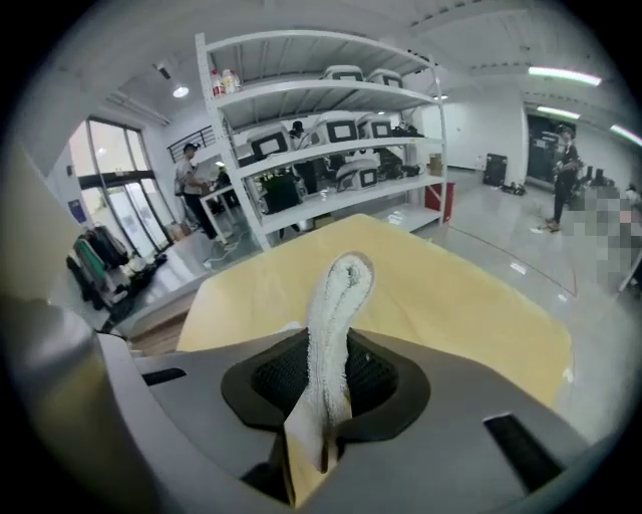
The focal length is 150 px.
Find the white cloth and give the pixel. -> 332,341
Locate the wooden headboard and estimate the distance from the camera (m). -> Not in the image
